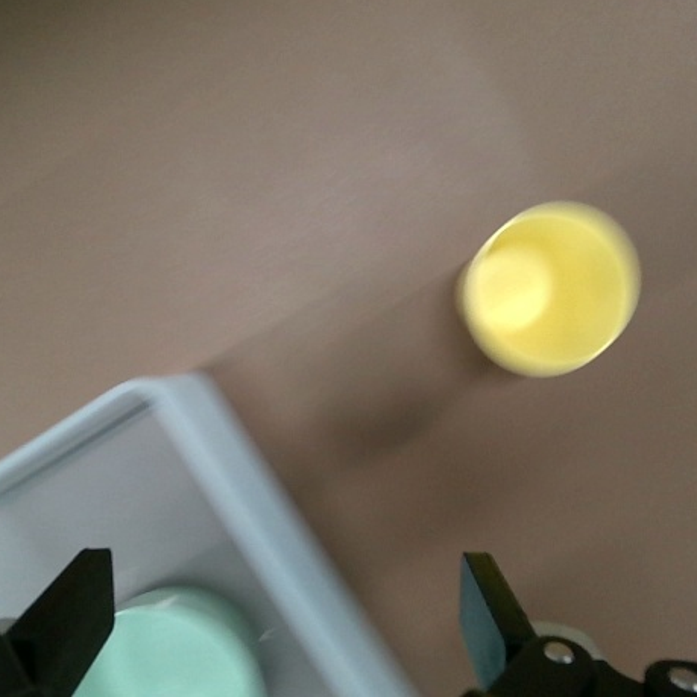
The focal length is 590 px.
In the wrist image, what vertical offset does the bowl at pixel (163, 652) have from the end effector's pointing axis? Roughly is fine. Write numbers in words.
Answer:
down: six inches
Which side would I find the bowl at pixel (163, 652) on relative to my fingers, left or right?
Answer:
left
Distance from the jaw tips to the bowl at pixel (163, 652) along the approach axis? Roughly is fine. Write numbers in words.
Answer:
seven inches
